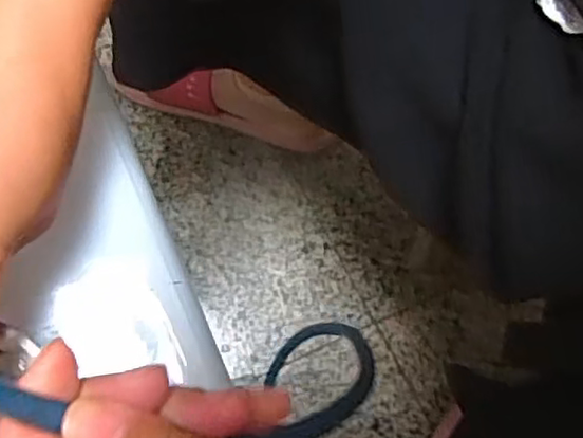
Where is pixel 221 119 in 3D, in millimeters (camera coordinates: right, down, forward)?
(-78, -108, 748)

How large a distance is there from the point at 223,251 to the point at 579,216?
396 millimetres

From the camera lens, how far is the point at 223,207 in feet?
2.41

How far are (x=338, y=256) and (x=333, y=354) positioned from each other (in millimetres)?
100

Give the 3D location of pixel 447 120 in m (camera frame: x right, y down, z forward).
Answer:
(0.082, -0.054, 0.400)

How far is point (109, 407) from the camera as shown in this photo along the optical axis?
0.16m

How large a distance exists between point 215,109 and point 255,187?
0.09 metres

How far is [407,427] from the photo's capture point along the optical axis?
0.69 metres

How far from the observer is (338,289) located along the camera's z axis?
2.367ft

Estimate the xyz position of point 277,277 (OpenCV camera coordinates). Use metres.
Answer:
(-0.017, 0.060, 0.718)

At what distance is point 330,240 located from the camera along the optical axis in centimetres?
73.8

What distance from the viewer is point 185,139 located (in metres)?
0.75

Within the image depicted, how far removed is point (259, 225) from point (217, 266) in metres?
0.06

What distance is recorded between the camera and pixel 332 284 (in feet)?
2.37

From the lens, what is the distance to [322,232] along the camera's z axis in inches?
29.16

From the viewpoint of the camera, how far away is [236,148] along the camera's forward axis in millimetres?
754

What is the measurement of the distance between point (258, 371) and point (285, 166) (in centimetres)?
22.0

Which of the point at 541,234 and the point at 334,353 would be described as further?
the point at 334,353

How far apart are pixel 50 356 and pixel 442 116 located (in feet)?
0.94
